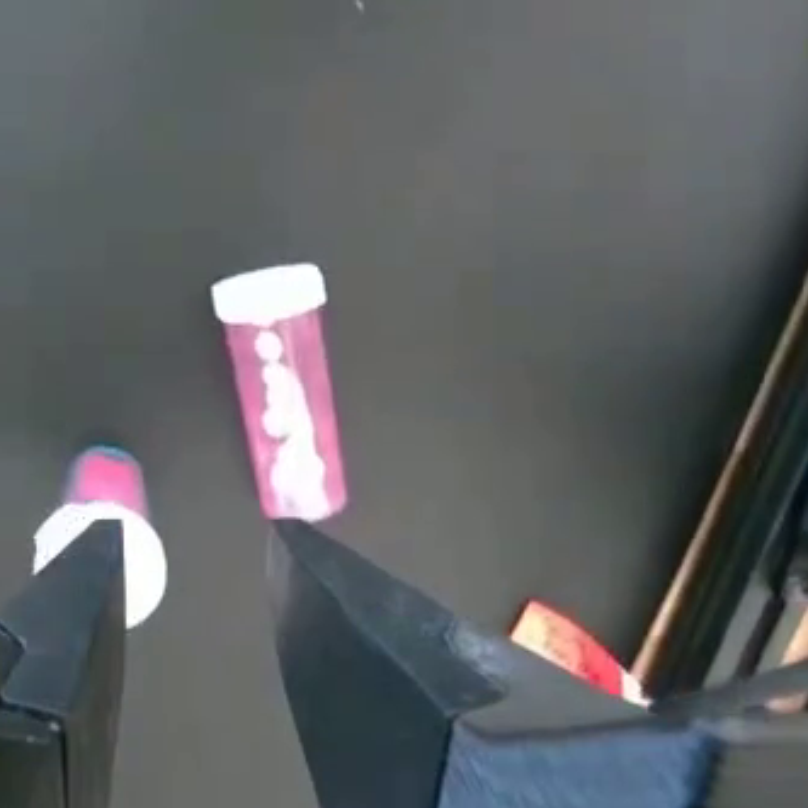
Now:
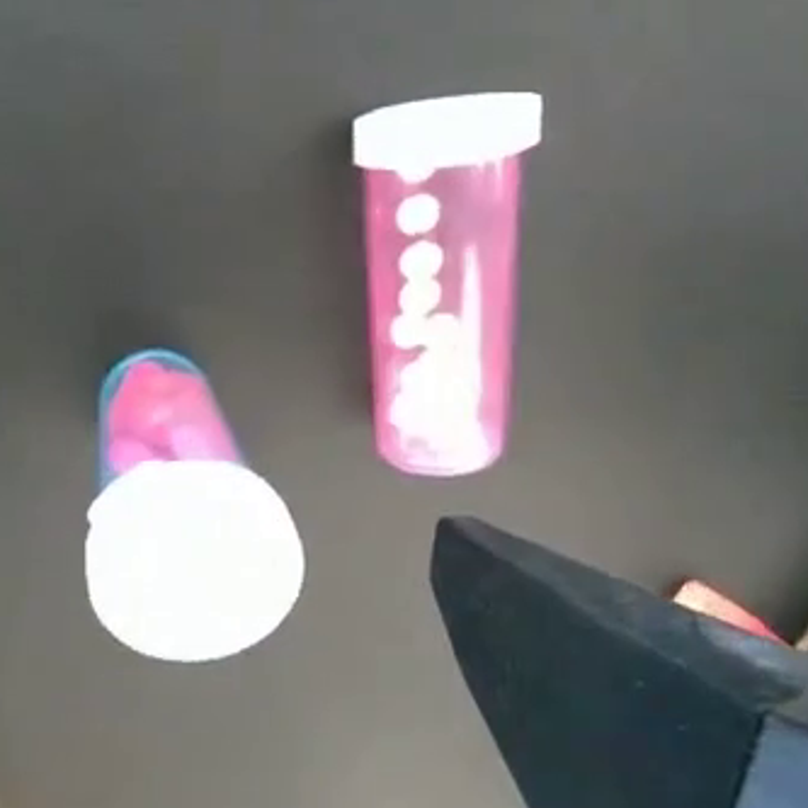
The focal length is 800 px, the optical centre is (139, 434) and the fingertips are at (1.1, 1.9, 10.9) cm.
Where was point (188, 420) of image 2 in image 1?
[112, 486]
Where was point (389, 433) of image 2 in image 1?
[270, 494]
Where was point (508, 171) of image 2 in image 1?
[315, 317]
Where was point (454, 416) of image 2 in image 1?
[309, 479]
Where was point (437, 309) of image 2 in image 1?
[287, 407]
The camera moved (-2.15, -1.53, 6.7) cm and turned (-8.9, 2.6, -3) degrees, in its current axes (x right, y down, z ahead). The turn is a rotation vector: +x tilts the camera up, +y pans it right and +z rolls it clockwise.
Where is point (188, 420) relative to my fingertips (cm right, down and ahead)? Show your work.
Same point in image 1: (112, 486)
Lens distortion: small
With the camera's turn undone = (112, 486) rotated by (8.9, -2.6, 3) degrees = (76, 359)
Parallax in x = 76 - 188 = -112 px
Pixels from centre = 76 - 139 = -63 px
Depth = (focal length * move right - pixels from centre * move ahead) / parallax = (800 * (-2.15) - (-63) * 6.7) / (-112) = (-1720 - (-422.1)) / (-112) = -1297.9 / (-112) = 11.6 cm
Right of the camera = (x - centre x) * depth / focal length = (188 - 139) * 11.6 / 800 = 0.7 cm
Down from the camera = (y - centre y) * depth / focal length = (420 - 434) * 11.6 / 800 = -0.2 cm
From the fingertips = (right, down, depth) - fingertips = (0.7, -0.2, 11.6) - (1.1, 1.9, 10.9) = (-0.4, -2.1, 0.7) cm
Between the fingers? maybe
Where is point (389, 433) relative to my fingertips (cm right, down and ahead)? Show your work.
Same point in image 1: (270, 494)
Lens distortion: small
With the camera's turn undone = (270, 494) rotated by (8.9, -2.6, 3) degrees = (233, 375)
Parallax in x = 233 - 389 = -156 px
Pixels from centre = 233 - 139 = 94 px
Depth = (focal length * move right - pixels from centre * move ahead) / parallax = (800 * (-2.15) - 94 * 6.7) / (-156) = (-1720 - 629.8) / (-156) = -2349.8 / (-156) = 15.1 cm
Right of the camera = (x - centre x) * depth / focal length = (389 - 139) * 15.1 / 800 = 4.7 cm
Down from the camera = (y - centre y) * depth / focal length = (433 - 434) * 15.1 / 800 = 0.0 cm
From the fingertips = (right, down, depth) - fingertips = (4.7, 0.0, 15.1) - (1.1, 1.9, 10.9) = (3.6, -1.9, 4.2) cm
Between the fingers? no
